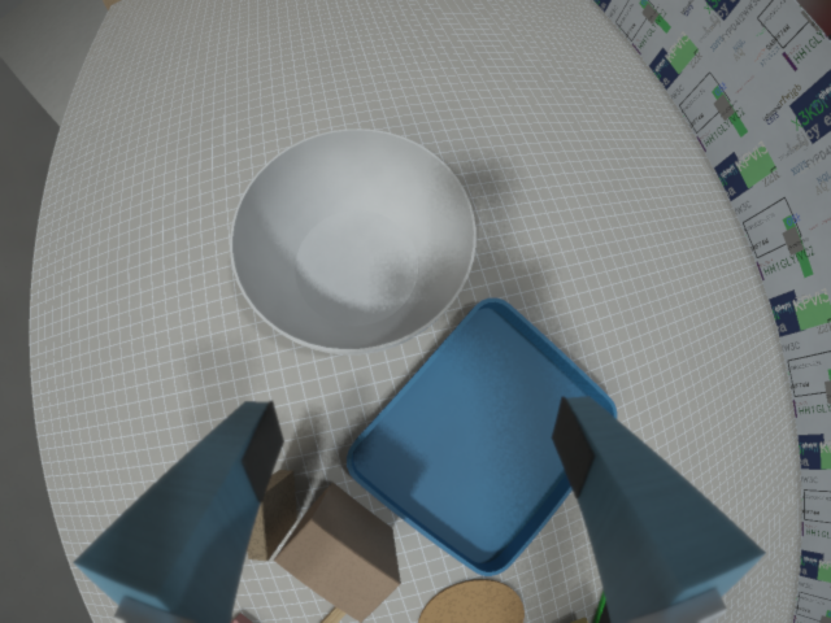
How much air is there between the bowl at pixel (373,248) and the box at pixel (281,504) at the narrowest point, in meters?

0.09 meters

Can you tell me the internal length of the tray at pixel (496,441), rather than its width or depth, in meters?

0.17 meters

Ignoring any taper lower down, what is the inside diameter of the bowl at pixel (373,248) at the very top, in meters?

0.16 meters

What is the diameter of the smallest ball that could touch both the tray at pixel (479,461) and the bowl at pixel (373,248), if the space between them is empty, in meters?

0.02 meters

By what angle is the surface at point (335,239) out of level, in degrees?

0 deg

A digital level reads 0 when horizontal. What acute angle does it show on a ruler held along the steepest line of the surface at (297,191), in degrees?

65 deg

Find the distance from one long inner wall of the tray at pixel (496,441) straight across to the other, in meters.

0.15 meters

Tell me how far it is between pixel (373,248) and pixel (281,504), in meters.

0.21 meters

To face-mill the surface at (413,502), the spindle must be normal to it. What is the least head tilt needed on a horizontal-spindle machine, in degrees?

90 deg

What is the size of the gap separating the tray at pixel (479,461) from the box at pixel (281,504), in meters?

0.04 meters

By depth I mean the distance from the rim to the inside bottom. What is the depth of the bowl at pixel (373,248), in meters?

0.07 meters

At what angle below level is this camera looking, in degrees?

75 deg

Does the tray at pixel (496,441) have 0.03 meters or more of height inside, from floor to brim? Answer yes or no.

No

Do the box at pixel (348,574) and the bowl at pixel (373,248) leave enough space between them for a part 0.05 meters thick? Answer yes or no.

Yes

